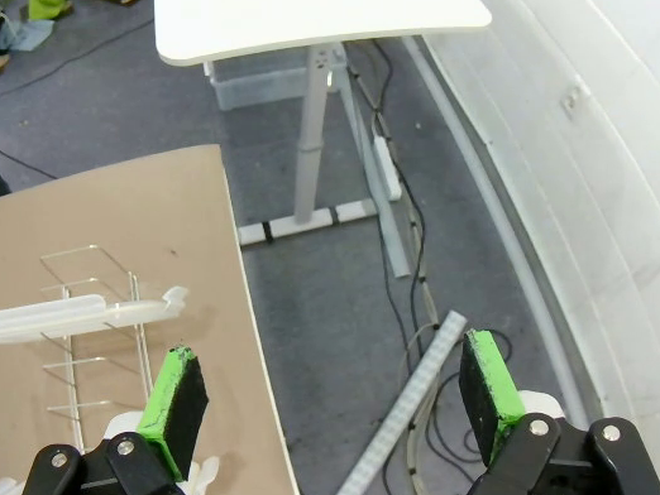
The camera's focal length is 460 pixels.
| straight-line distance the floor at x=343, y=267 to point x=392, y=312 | 0.2 m. |
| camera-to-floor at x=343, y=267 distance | 1.5 m. |
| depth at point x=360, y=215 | 1.6 m. |
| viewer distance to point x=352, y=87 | 1.8 m. |
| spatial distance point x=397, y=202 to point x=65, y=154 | 1.4 m. |
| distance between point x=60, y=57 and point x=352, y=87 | 1.5 m. |
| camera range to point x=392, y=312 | 1.4 m. |
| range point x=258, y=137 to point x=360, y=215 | 0.5 m. |
